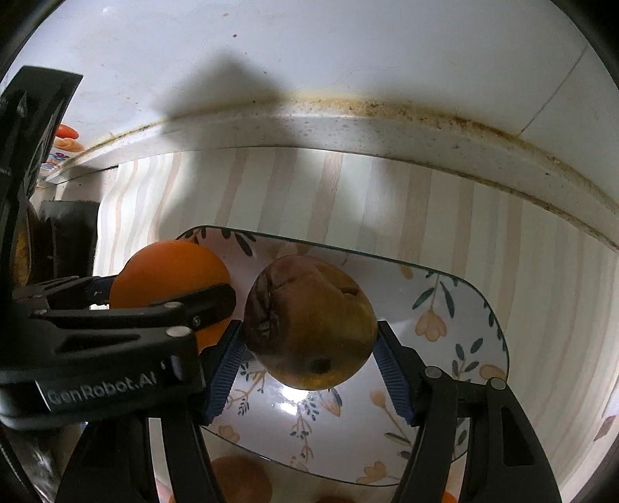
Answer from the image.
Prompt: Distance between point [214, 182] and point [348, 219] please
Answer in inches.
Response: 5 inches

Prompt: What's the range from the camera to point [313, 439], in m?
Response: 0.14 meters

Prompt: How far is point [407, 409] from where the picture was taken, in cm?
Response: 6 centimeters

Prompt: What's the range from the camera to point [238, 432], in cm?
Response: 15 centimeters

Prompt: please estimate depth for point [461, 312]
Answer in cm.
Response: 12 centimeters

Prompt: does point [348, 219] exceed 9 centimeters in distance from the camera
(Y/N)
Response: Y

